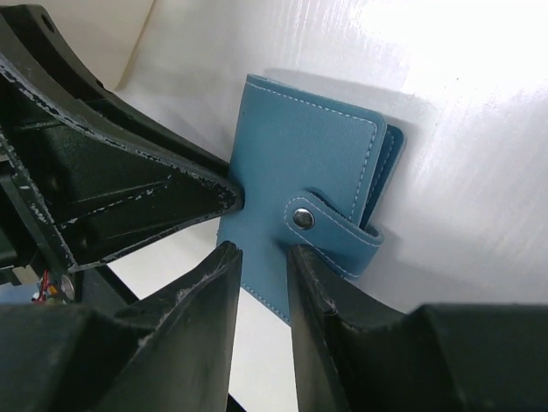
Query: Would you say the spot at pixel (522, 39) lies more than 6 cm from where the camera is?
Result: yes
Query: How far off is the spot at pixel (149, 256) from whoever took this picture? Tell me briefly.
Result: It's 27.3 cm away.
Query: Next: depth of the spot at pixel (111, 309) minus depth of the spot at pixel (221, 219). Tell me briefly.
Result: By about 14.4 cm.
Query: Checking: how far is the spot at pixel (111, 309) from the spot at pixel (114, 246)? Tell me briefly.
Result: Roughly 21.2 cm.
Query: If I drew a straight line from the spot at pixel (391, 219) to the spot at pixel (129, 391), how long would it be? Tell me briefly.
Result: Just about 12.3 cm.
